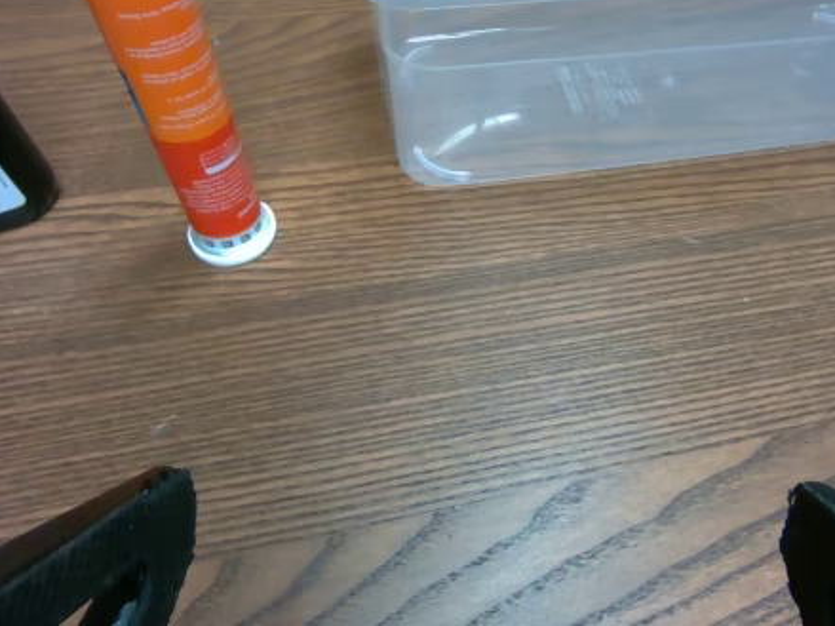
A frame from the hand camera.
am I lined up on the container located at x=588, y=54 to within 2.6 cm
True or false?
False
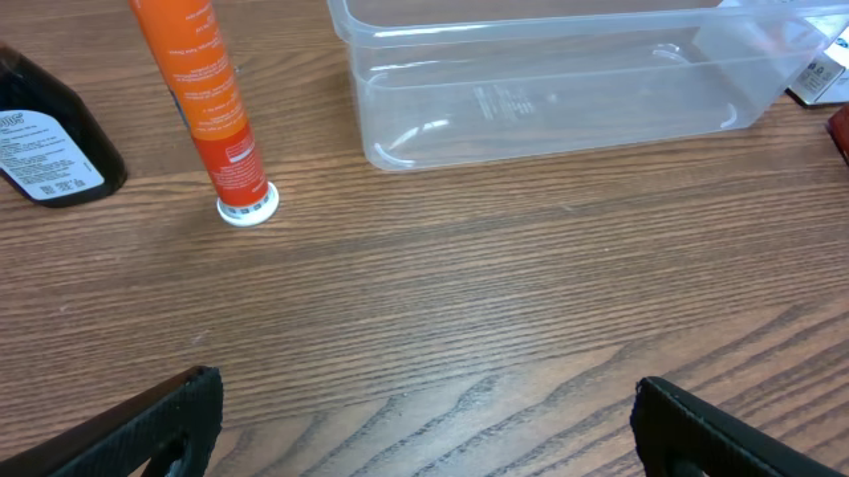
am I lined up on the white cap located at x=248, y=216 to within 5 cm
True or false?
False
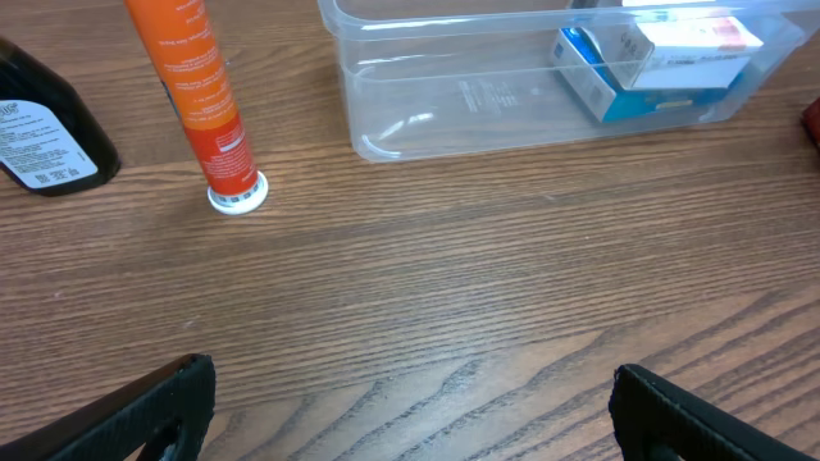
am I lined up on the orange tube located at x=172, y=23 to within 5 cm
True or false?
False
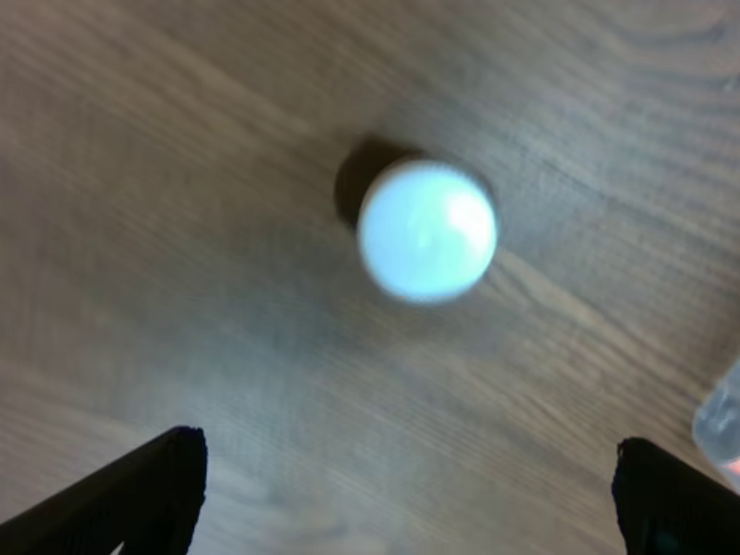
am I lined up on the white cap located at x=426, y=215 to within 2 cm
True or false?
False
